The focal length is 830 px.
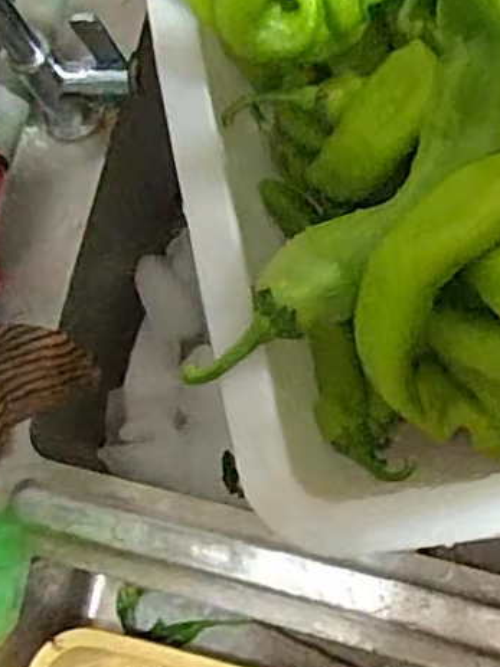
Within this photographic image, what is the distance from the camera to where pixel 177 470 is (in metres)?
0.536

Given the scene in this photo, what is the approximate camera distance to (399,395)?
0.305 metres

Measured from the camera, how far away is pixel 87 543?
0.437 metres

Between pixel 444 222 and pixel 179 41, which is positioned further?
pixel 179 41

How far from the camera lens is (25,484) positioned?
448mm

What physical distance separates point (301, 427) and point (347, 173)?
0.365ft

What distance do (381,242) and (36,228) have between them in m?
0.269

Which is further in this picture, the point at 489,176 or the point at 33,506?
the point at 33,506

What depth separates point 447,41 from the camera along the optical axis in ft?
0.951

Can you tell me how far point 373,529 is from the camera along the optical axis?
0.958ft

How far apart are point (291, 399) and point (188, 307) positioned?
9.08 inches

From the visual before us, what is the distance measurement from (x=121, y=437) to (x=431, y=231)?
0.323 meters

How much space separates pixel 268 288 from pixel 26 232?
0.798ft

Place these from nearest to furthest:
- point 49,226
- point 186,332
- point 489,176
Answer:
point 489,176 < point 49,226 < point 186,332

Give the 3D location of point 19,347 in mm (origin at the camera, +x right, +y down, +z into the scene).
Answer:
(-130, 8, 460)

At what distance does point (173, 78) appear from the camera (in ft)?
1.089

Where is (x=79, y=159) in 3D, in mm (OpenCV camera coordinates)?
(-103, -106, 494)

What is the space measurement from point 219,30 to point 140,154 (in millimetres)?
251

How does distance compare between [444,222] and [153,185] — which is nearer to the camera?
[444,222]

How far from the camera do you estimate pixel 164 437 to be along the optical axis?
541mm

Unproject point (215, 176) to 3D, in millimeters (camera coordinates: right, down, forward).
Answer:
(-14, -62, 325)

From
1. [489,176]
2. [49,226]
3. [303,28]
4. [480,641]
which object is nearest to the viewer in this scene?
[489,176]

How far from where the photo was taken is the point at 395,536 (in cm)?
29.2
